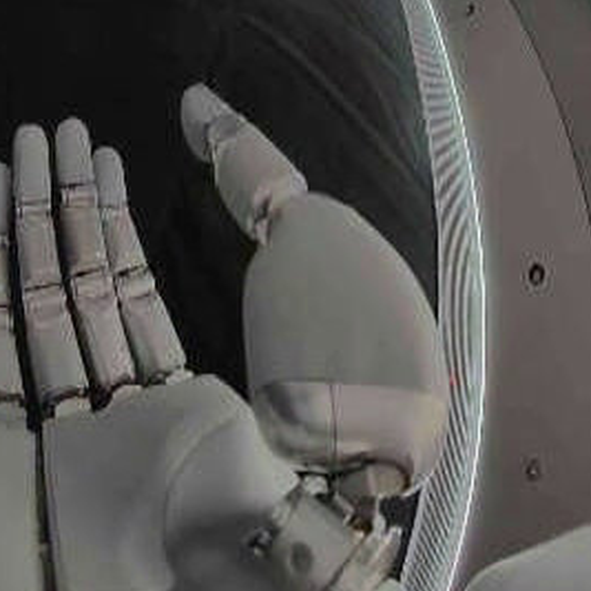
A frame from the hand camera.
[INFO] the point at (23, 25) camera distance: 30.3 cm
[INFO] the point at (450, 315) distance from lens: 143.9 cm
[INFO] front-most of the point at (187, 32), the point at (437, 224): the point at (187, 32)
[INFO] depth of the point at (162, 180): 54.5 cm
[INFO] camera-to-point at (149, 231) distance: 52.7 cm
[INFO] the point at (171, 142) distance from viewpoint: 55.5 cm
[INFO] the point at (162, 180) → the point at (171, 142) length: 7.4 cm
